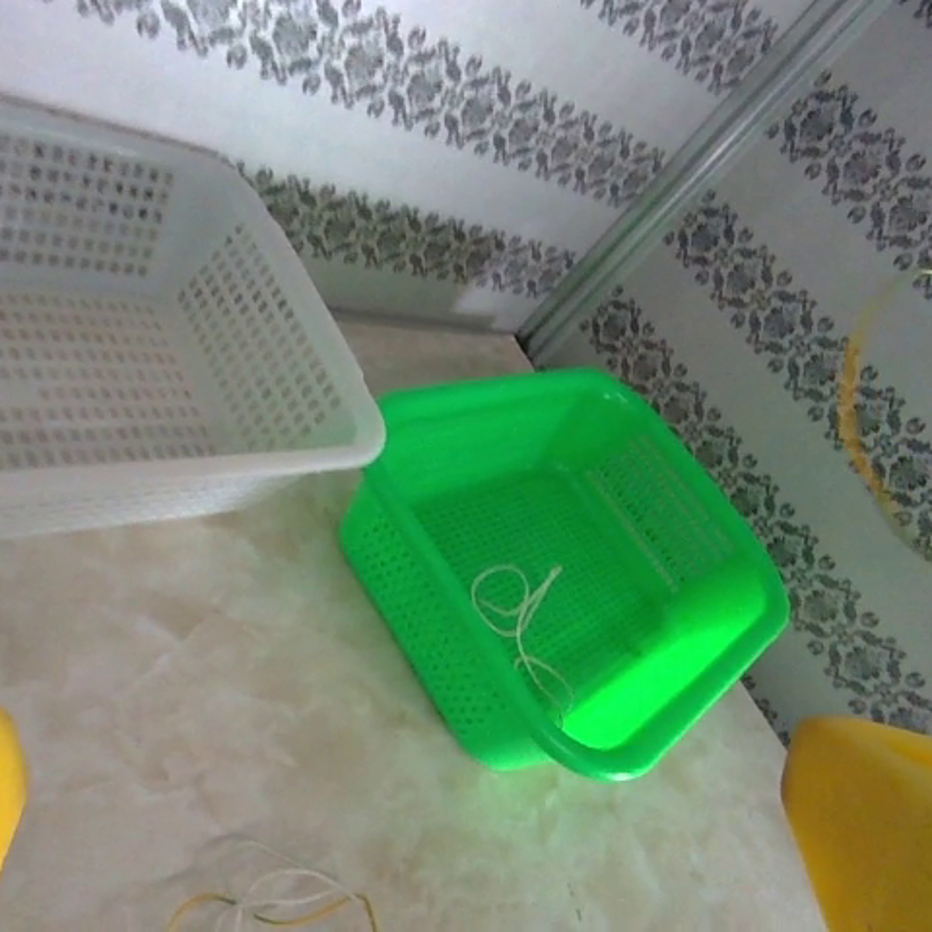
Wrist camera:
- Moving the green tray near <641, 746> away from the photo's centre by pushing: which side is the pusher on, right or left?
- Left
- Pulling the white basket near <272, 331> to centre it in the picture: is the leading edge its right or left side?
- Right
